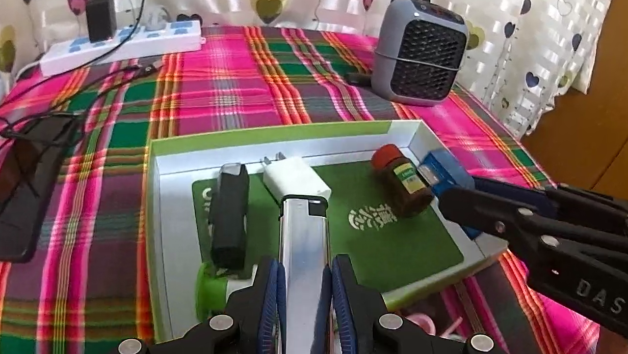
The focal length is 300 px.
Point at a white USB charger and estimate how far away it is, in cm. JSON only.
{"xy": [298, 184], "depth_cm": 20.6}
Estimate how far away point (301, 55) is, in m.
0.414
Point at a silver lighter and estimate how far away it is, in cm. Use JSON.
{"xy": [303, 275], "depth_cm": 11.8}
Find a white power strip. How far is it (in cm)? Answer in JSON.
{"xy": [124, 51], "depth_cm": 33.6}
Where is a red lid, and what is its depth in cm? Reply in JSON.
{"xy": [386, 157], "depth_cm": 23.3}
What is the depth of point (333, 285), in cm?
10.8
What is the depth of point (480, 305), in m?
0.183
